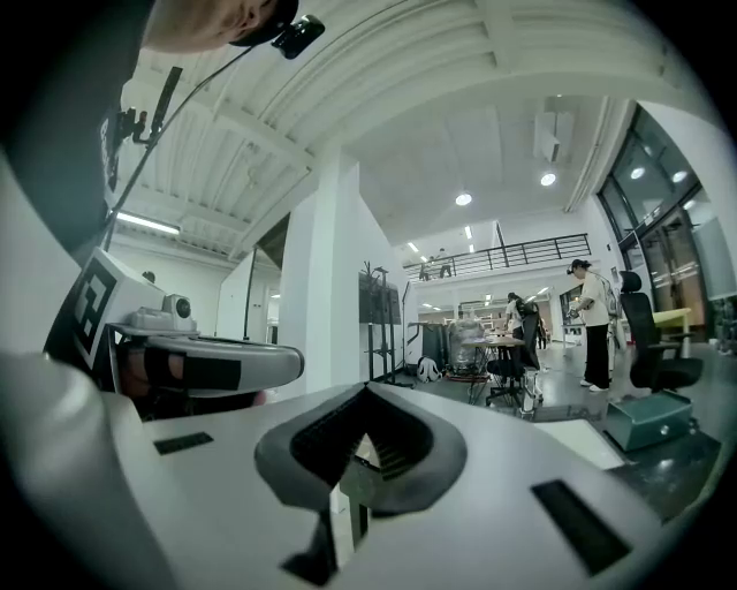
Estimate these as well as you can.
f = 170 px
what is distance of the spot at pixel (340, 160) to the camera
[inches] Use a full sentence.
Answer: In this image, the depth of the spot at pixel (340, 160) is roughly 43.0 in.
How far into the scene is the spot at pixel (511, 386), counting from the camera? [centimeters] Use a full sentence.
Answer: The distance from the camera to the spot at pixel (511, 386) is 153.7 cm.
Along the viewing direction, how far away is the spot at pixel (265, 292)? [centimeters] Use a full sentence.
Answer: Seen from the camera, the spot at pixel (265, 292) lies at a depth of 391.1 cm.
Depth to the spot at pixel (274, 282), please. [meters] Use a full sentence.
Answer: In this image, the depth of the spot at pixel (274, 282) is roughly 4.000 m.
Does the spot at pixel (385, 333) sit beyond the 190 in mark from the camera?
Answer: no
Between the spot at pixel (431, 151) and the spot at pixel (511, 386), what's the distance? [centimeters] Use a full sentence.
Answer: Going straight from the spot at pixel (431, 151) to the spot at pixel (511, 386) covers 546.4 cm.
